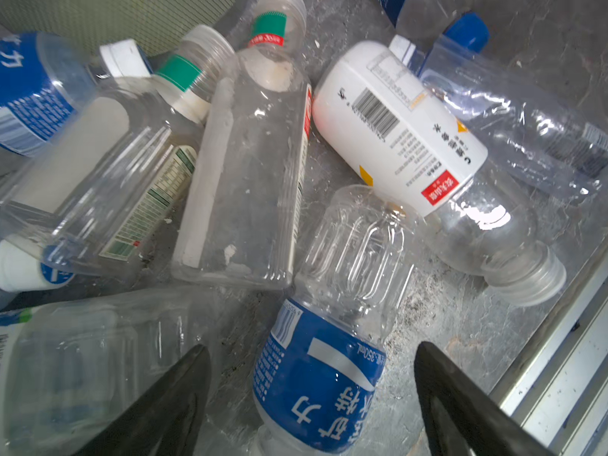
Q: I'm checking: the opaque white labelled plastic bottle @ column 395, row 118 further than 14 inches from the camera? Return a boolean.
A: False
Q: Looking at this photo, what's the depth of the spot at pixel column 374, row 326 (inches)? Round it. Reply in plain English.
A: Looking through the camera, the spot at pixel column 374, row 326 is about 5 inches away.
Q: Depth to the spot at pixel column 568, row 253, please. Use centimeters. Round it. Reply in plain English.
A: In this image, the depth of the spot at pixel column 568, row 253 is roughly 20 centimeters.
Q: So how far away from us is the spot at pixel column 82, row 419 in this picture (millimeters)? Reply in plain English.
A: The distance from the camera to the spot at pixel column 82, row 419 is 116 millimeters.
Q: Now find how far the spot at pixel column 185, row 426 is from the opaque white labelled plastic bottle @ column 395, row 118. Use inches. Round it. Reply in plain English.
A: Measured point to point, the opaque white labelled plastic bottle @ column 395, row 118 and the spot at pixel column 185, row 426 are 6 inches apart.
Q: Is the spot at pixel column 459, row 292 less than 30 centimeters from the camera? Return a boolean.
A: True
